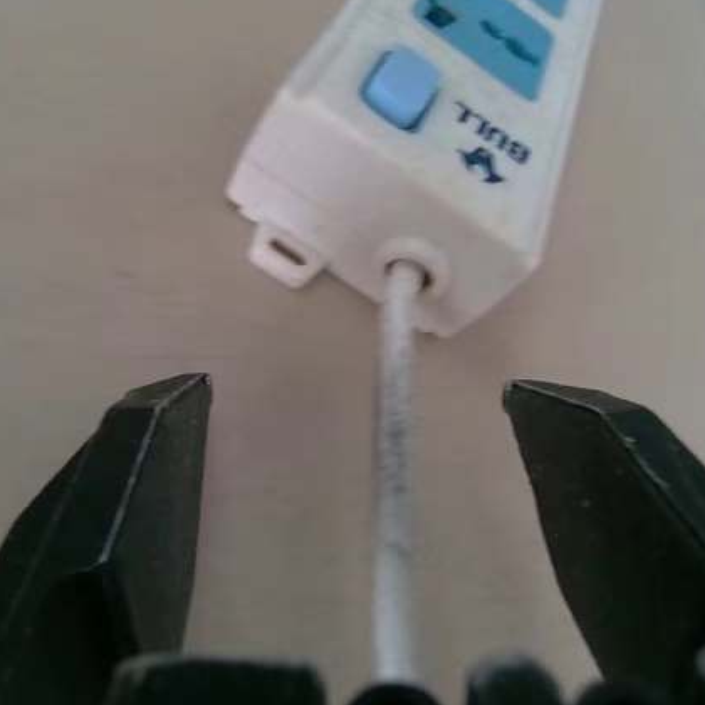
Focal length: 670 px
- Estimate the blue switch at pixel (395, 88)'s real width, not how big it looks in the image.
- About 1.3 centimeters.
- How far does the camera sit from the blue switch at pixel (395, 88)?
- About 12.0 centimeters.
